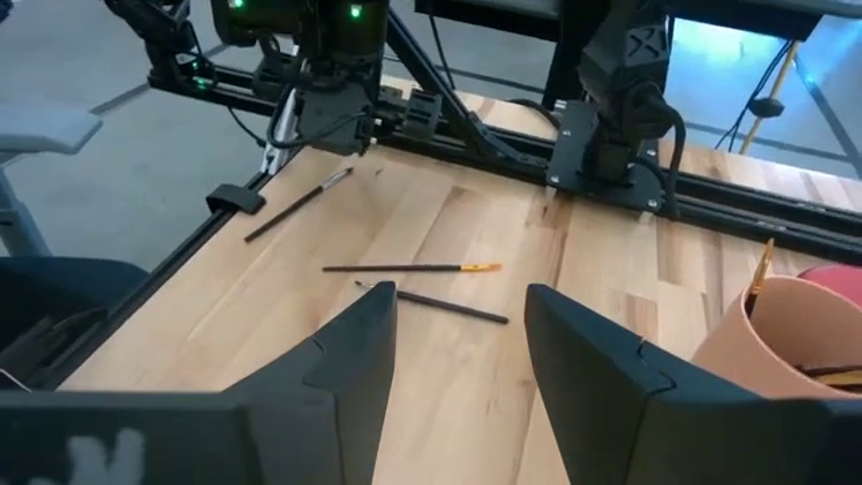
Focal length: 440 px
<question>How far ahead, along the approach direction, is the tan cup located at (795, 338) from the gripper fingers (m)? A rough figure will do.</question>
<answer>0.13 m</answer>
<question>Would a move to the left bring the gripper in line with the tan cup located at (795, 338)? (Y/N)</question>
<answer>N</answer>
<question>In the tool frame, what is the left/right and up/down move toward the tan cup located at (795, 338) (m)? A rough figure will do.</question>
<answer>0.22 m to the right and 0.09 m down</answer>
